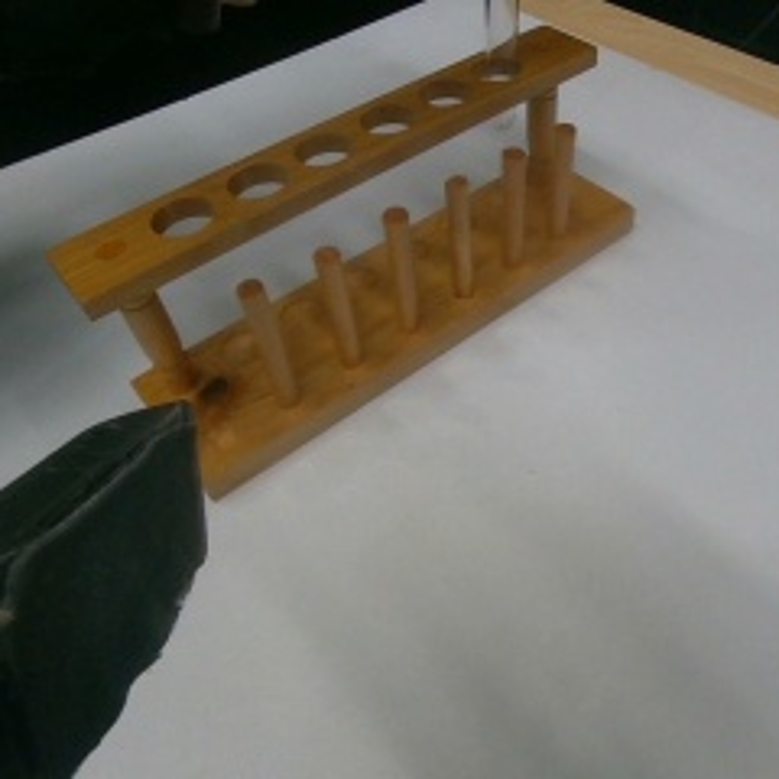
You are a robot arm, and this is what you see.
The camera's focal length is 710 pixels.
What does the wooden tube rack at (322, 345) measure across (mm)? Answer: 104
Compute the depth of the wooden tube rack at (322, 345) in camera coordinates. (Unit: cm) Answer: 30.2
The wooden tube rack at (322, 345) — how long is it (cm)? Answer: 21.3
